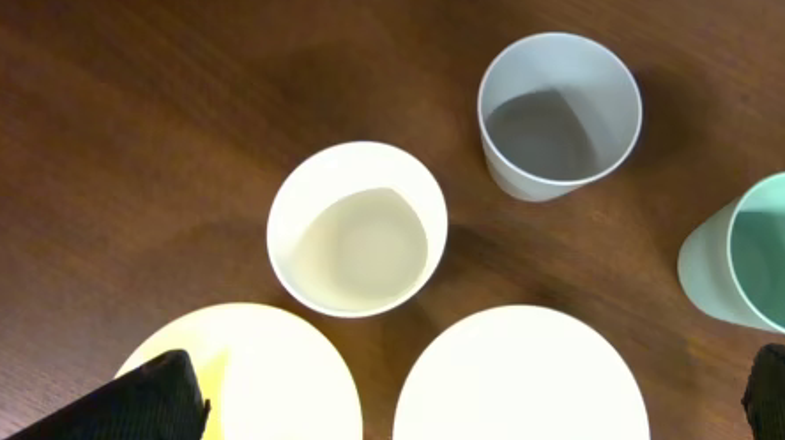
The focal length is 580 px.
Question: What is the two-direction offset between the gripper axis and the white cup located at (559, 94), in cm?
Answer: 4.5 to the right; 3.0 down

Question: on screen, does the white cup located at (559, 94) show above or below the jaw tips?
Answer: above

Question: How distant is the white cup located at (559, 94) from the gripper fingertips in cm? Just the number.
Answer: 24.9

